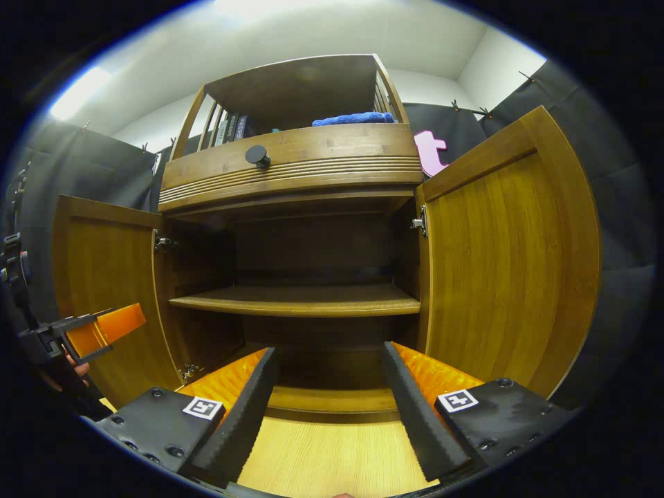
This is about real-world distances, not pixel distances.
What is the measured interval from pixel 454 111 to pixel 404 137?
105.4cm

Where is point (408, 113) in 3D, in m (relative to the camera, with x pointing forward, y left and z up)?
(0.933, -0.422, 0.836)

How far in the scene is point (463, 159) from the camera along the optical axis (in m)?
0.202

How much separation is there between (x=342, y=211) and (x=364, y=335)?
1.684 feet

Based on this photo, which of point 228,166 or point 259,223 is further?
point 259,223

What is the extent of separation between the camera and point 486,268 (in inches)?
7.31

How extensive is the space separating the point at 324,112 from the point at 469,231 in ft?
2.709

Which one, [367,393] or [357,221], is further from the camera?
[357,221]

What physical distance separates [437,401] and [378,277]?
70.2cm

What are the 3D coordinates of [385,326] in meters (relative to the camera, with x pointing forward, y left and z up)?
(0.742, -0.197, -0.316)

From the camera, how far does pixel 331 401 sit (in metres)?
0.430

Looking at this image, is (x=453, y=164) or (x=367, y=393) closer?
(x=453, y=164)

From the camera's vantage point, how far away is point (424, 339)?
1.074 ft

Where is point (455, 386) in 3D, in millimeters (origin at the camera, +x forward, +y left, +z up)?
(73, -60, -73)

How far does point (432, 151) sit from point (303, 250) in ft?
2.669

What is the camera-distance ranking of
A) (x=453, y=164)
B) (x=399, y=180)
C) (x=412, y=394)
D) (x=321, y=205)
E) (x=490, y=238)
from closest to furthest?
(x=412, y=394)
(x=490, y=238)
(x=453, y=164)
(x=399, y=180)
(x=321, y=205)

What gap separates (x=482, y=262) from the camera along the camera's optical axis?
0.633 feet

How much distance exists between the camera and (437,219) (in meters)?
0.298

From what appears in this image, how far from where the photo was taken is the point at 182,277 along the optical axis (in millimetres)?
469

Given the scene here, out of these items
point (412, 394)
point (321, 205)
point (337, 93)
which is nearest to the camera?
point (412, 394)

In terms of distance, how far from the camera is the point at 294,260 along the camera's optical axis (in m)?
0.774

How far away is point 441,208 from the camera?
0.925 feet

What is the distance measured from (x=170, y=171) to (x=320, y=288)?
0.541 m
